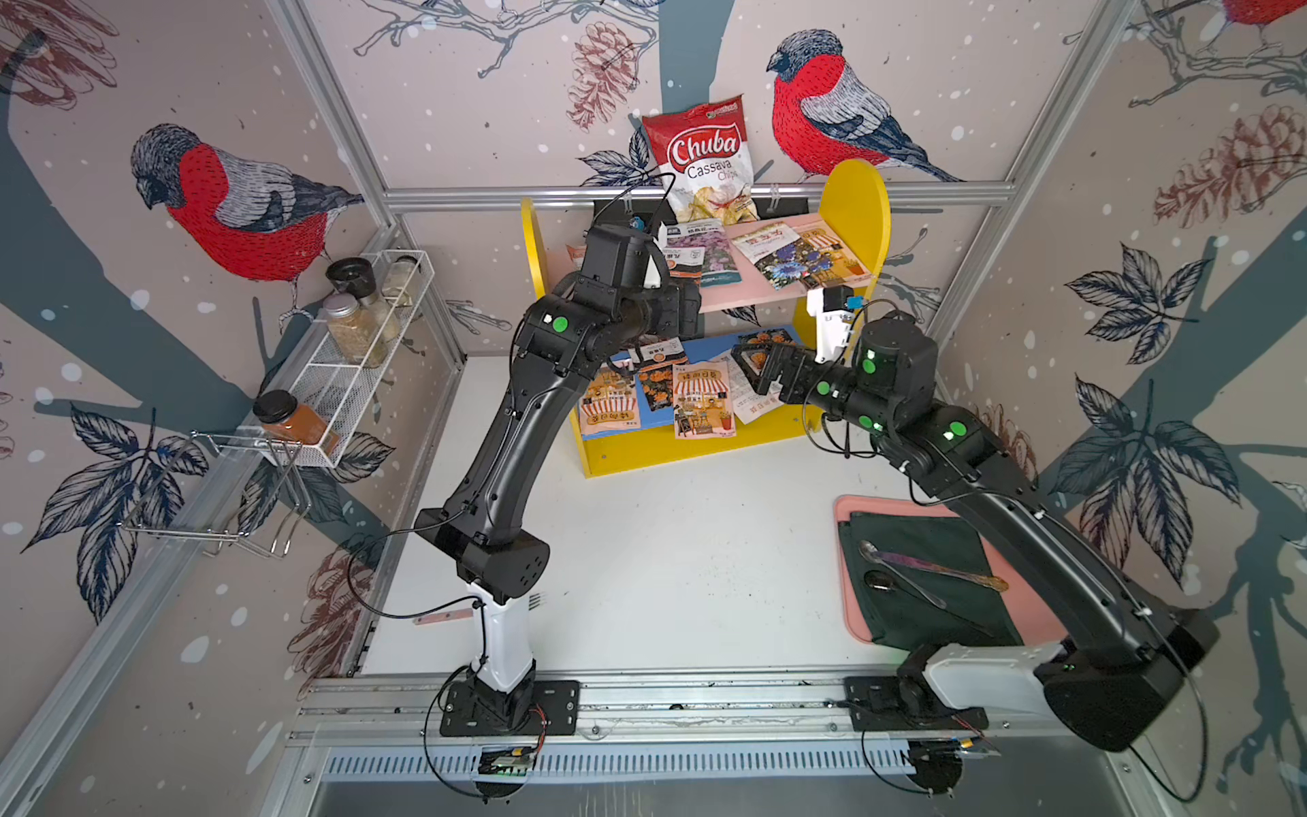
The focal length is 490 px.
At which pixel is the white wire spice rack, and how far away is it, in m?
(308, 412), 0.640 m
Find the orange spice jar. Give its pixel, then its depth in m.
(310, 427), 0.642 m
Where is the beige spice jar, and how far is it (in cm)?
(355, 338), 73.4 cm
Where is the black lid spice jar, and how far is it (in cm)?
(355, 276), 74.1 cm
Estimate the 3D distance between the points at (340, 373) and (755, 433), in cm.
69.9
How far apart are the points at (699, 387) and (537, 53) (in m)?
0.624
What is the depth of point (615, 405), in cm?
94.1
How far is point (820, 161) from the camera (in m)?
0.945
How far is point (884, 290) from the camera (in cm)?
118.2
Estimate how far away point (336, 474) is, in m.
0.849
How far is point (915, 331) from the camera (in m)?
0.491
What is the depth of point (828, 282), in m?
0.764
